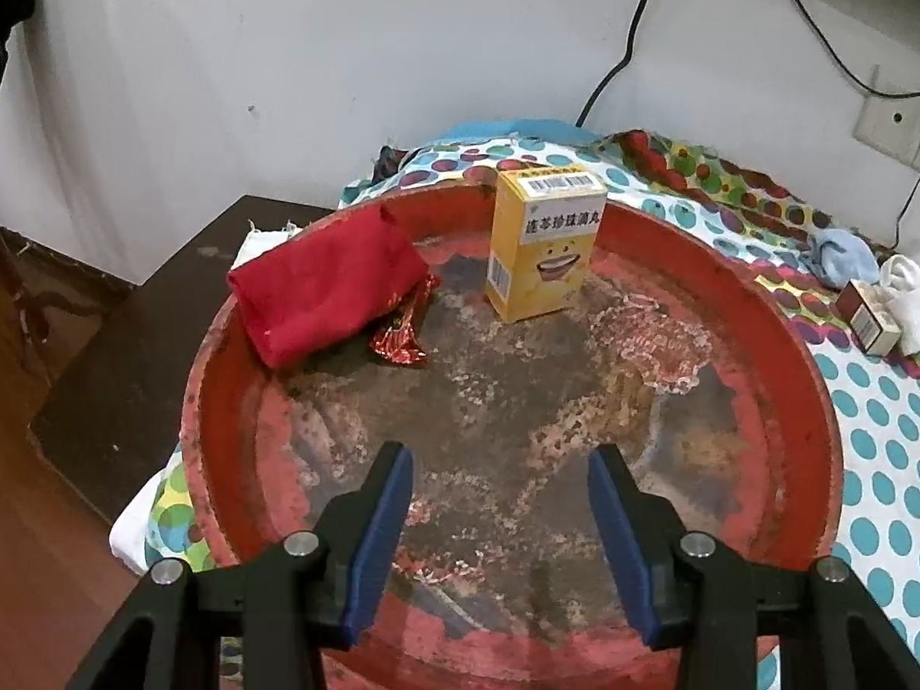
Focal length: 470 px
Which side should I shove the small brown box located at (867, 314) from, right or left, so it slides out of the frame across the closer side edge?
left
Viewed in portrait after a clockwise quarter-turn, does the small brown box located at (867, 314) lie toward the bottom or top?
bottom
